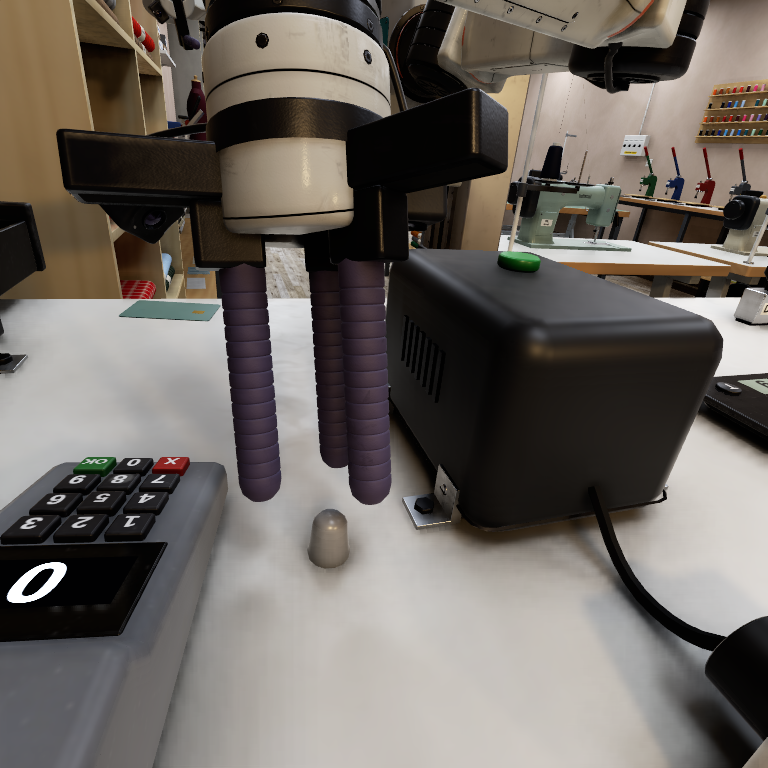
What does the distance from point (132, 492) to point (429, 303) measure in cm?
16.6

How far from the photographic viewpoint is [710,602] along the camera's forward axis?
0.203 m

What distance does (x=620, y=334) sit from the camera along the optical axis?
0.624 ft

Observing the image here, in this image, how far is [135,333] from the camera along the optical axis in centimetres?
41.7

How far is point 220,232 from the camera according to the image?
164 millimetres

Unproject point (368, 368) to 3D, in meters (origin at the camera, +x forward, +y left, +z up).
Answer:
(0.168, 0.006, 0.006)

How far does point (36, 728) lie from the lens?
9.4 cm

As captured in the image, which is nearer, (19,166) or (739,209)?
(19,166)

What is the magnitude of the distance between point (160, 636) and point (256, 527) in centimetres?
8.7

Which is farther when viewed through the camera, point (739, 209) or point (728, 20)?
point (728, 20)

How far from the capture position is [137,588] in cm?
14.2

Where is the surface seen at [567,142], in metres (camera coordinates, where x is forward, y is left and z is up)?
(6.710, -2.659, 3.500)

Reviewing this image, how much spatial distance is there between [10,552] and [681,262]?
2.181 metres

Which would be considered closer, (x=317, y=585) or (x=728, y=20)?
(x=317, y=585)

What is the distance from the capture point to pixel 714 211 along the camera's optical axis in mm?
4108

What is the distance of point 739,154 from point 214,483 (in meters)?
5.395

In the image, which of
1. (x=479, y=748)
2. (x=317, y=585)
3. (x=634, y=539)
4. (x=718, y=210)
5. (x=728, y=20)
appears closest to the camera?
(x=479, y=748)

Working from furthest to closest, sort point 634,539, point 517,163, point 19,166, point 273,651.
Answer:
point 517,163
point 19,166
point 634,539
point 273,651

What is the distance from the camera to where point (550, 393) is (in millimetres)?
186

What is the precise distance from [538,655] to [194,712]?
0.121 metres

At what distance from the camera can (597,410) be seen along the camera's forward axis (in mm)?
198

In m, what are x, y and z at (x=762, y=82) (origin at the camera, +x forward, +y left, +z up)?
(4.233, -3.460, 2.756)

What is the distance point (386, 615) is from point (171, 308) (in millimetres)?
409
